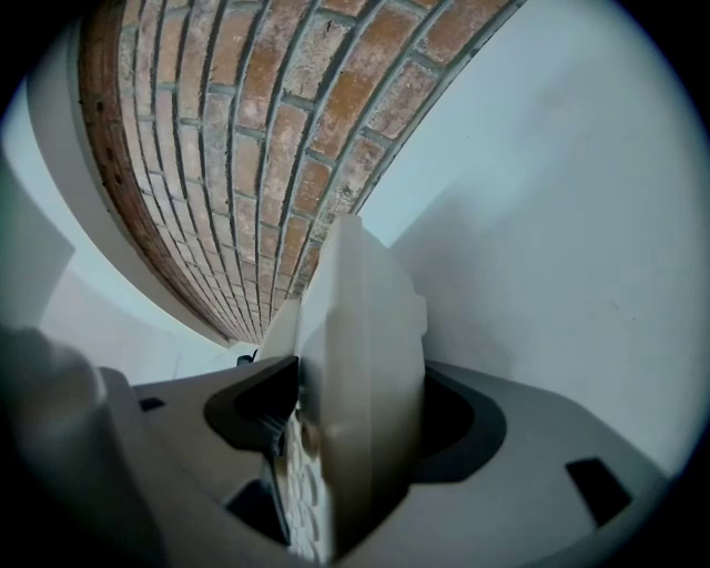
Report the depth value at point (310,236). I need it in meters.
Roughly 0.361 m.

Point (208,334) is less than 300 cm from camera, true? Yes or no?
Yes.

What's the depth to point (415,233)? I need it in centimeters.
Roughly 16.9 cm.

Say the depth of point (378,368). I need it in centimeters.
Roughly 6.3 cm.

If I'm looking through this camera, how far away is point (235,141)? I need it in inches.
Roughly 7.3 in.

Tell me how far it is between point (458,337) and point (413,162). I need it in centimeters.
Roughly 20.1 cm.

